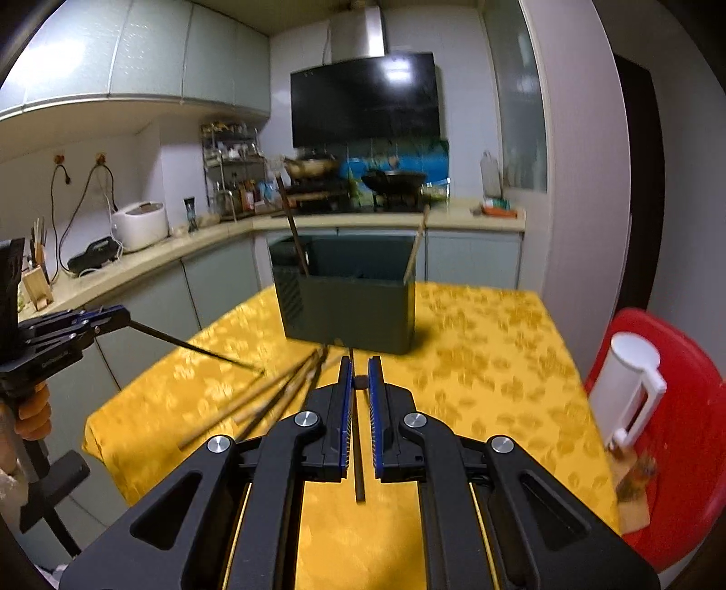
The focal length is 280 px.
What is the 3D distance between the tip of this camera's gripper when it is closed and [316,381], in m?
0.25

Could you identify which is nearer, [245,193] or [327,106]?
[327,106]

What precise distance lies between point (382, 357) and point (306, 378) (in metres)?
0.12

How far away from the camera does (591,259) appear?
2.086ft

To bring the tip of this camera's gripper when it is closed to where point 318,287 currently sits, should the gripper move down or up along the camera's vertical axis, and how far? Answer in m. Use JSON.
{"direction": "up", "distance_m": 0.051}

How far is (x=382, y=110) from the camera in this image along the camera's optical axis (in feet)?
4.08

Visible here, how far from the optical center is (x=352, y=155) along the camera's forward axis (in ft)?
4.97

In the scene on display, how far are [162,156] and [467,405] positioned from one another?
156.6cm

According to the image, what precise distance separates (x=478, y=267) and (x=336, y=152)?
43.22 inches

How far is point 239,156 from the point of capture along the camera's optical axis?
1.38 metres

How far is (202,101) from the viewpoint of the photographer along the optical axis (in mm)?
974

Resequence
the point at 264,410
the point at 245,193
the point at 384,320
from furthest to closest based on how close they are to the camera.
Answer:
the point at 245,193, the point at 384,320, the point at 264,410

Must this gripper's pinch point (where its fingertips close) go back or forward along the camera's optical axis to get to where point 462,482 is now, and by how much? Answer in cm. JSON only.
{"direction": "back", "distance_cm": 8.3}

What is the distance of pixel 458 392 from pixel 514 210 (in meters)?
0.97

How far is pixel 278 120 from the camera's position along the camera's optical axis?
152.5cm

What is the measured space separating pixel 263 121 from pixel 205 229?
0.91 meters

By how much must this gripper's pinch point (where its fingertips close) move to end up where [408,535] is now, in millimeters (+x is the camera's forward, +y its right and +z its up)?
(33, 37, -155)

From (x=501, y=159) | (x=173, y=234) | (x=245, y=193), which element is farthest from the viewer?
(x=245, y=193)

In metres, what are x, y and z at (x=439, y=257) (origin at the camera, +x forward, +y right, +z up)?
(1.065, 0.311, 0.159)

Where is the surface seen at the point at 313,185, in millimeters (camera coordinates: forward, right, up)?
(1233, -221, 530)

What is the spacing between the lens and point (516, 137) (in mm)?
942

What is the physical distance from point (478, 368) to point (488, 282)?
0.79 m

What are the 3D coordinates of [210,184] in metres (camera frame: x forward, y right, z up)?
(1.358, -0.869, 0.660)

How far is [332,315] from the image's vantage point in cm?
41.0

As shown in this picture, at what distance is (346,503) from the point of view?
0.643 ft

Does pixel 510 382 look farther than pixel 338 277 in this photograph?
No

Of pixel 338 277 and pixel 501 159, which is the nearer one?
pixel 338 277
